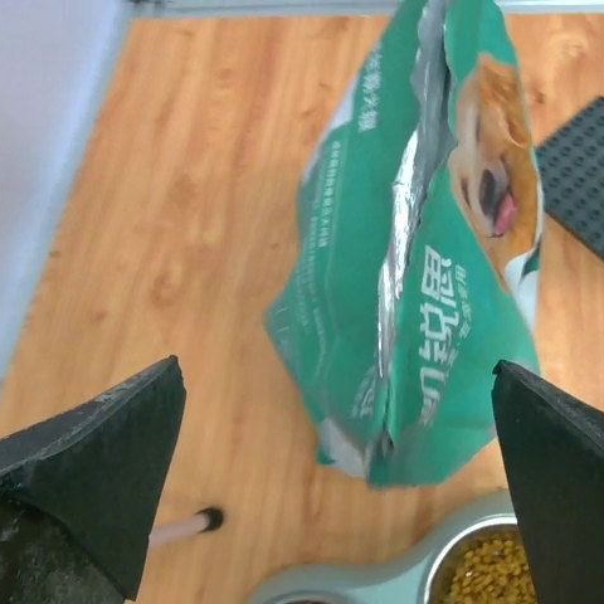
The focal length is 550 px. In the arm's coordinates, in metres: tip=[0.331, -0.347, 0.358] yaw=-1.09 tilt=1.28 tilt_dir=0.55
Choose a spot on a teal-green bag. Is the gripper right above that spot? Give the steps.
Teal-green bag: at (398, 317)
Where the gripper would land: (430, 473)
Gap right in the image ≈ 0.017 m (measured parallel to the ground, though from here the point appears left of the landing spot)
Gap up in the image ≈ 0.011 m
Image right, in the arm's axes = (cos(yaw), sin(yaw)) = (cos(-1.09), sin(-1.09)) = (0.462, -0.887)
Image up, in the arm's axes = (-sin(yaw), cos(yaw)) = (0.887, 0.462)
Move = gap right * image right + gap up * image up = 0.017 * (0.462, -0.887) + 0.011 * (0.887, 0.462) = (0.018, -0.010) m
Target = tip + move = (0.331, -0.347) + (0.018, -0.010) = (0.349, -0.357) m
Length of the move = sqrt(0.018^2 + (-0.010)^2) = 0.021 m
Lined up (within 0.02 m)? 0.021 >= 0.02, so no
